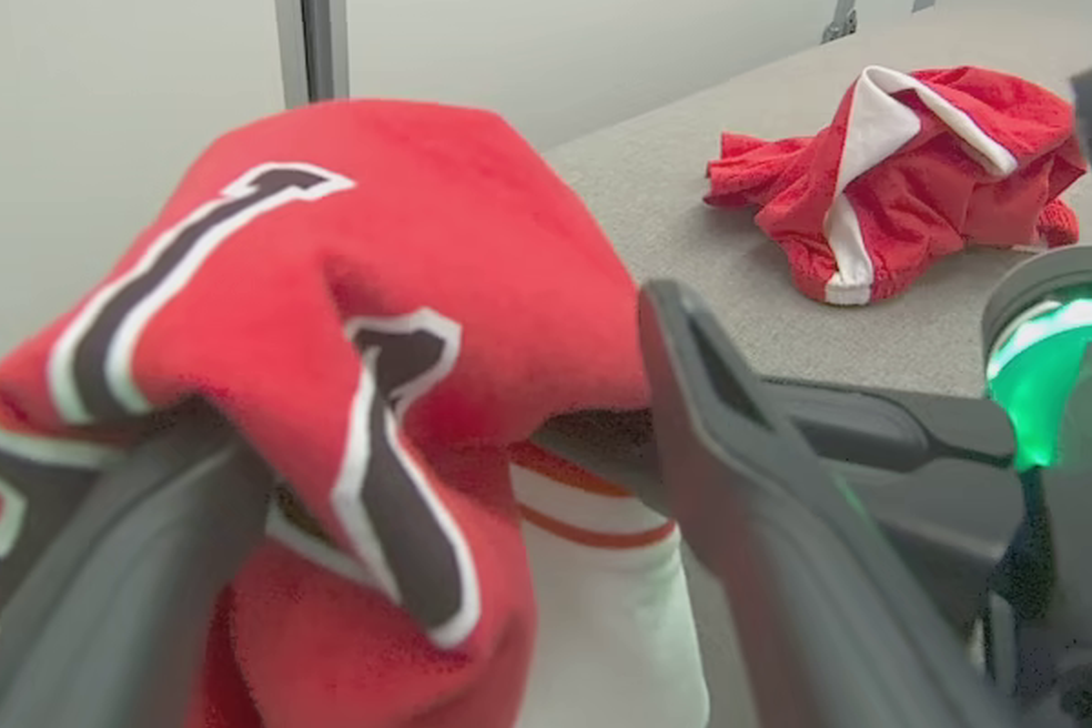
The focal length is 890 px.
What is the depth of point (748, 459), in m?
0.076
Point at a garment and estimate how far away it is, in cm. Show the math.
Location: (938, 166)
Edge pixels: (862, 70), (922, 270)
Size in the image = √((922 - 862)² + (270 - 70)²) = 209 px
True size ≈ 11.3 cm
Depth = focal length × true size / size in the image = 890 × 11.3 / 209 = 48.1 cm
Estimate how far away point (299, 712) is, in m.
0.086
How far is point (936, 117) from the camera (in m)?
0.449
